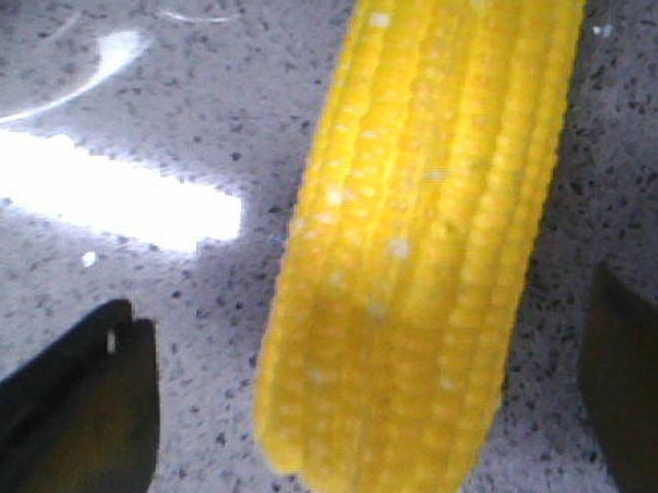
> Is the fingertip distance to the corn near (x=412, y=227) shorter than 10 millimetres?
no
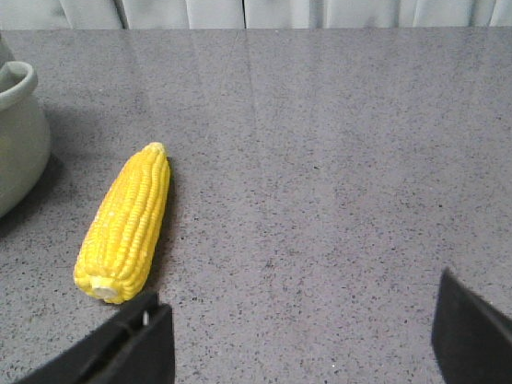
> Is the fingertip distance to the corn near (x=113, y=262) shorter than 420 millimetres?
yes
